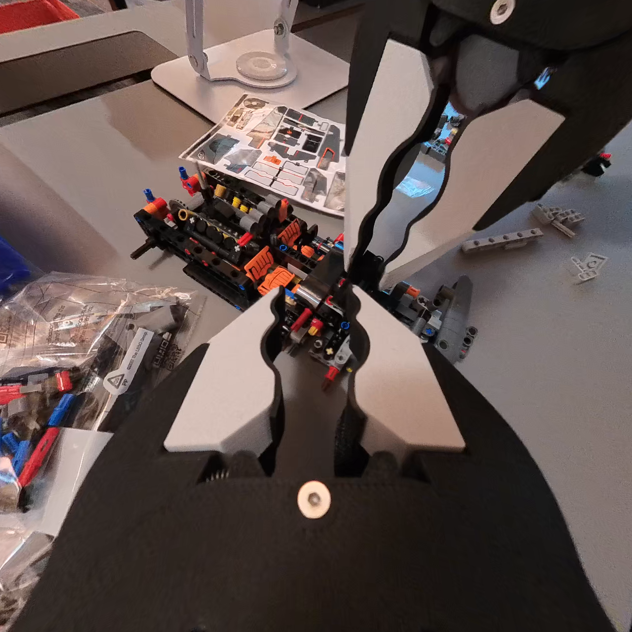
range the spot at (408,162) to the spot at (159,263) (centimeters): 19
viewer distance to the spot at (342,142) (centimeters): 29
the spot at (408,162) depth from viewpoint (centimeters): 15
